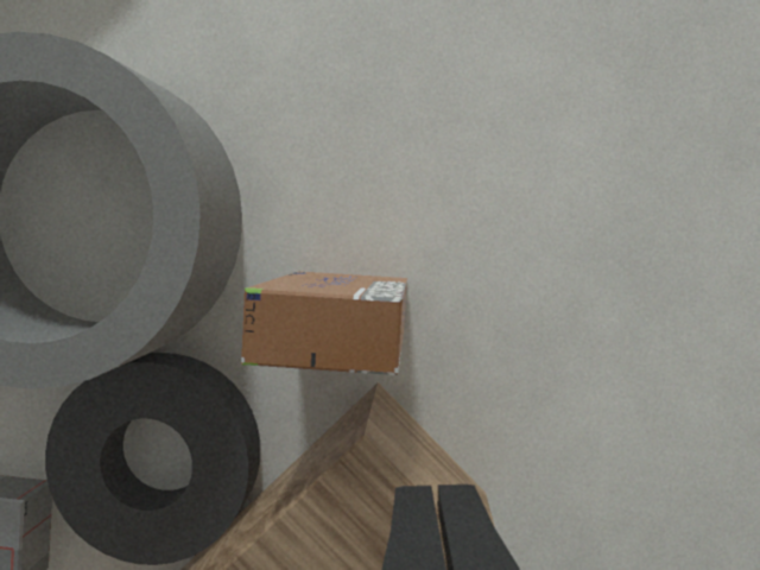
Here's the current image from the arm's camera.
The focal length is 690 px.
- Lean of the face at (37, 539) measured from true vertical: 0°
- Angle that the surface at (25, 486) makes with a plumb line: 0°
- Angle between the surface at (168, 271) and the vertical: 90°
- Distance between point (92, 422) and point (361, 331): 0.120 meters
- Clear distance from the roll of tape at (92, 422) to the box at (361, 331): 0.032 meters
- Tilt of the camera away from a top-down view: 5°
